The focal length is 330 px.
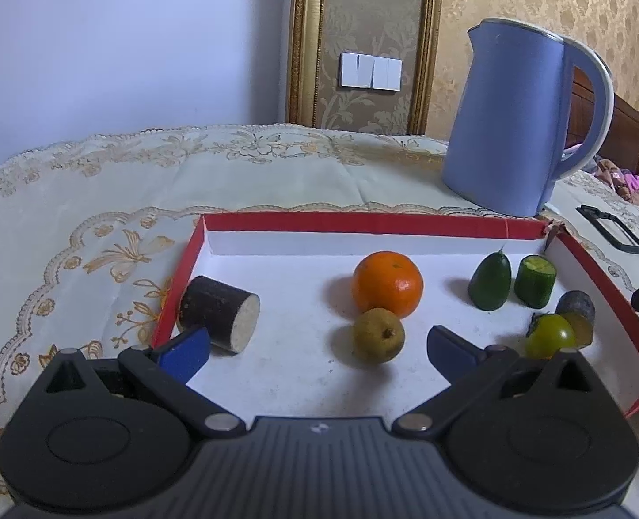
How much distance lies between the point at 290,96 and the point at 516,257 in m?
0.648

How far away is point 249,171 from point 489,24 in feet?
1.117

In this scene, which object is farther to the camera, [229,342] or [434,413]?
[229,342]

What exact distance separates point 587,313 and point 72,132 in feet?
3.407

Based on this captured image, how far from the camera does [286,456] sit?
0.052 metres

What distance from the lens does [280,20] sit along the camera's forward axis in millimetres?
671

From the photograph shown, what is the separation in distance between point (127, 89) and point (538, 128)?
869mm

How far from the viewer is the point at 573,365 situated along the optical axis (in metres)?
0.072

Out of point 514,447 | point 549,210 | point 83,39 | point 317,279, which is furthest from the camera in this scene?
point 83,39

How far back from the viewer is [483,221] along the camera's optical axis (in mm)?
251

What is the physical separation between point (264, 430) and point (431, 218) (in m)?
0.220

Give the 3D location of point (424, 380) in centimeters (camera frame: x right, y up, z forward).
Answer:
(5.7, -6.6, 16.6)

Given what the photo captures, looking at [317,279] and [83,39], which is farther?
[83,39]

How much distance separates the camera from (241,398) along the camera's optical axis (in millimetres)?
150

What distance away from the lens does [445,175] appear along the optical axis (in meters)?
0.395

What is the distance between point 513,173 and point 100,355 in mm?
413

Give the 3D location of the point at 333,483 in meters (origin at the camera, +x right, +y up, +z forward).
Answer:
(0.002, -0.037, 0.046)

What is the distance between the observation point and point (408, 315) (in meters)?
0.189

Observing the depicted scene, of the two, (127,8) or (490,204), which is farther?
(127,8)

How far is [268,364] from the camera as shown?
168mm

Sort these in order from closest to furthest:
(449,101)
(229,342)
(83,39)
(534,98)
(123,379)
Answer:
(123,379)
(229,342)
(534,98)
(83,39)
(449,101)

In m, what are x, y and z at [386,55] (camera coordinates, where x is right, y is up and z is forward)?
(0.173, 0.525, 0.723)

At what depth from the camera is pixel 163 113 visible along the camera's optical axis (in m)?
0.724
